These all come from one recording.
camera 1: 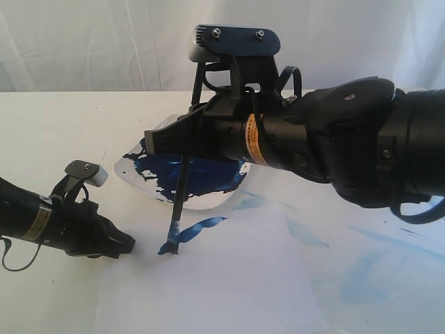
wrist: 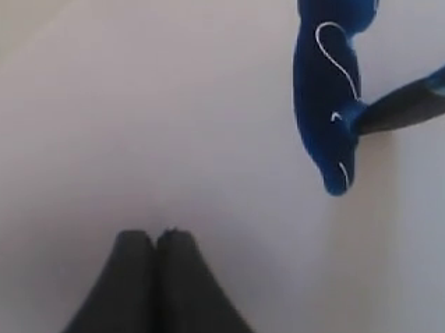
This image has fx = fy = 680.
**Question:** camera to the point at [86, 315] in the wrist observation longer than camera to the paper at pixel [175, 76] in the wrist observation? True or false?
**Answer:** False

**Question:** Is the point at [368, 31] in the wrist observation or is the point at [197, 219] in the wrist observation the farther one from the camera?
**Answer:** point at [368, 31] in the wrist observation

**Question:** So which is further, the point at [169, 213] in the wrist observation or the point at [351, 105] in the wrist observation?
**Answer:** point at [351, 105] in the wrist observation

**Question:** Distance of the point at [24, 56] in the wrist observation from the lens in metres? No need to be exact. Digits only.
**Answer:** 0.13

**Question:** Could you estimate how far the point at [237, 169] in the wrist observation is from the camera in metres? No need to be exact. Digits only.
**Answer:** 0.15

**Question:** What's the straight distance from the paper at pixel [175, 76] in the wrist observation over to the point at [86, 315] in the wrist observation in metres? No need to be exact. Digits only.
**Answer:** 0.07

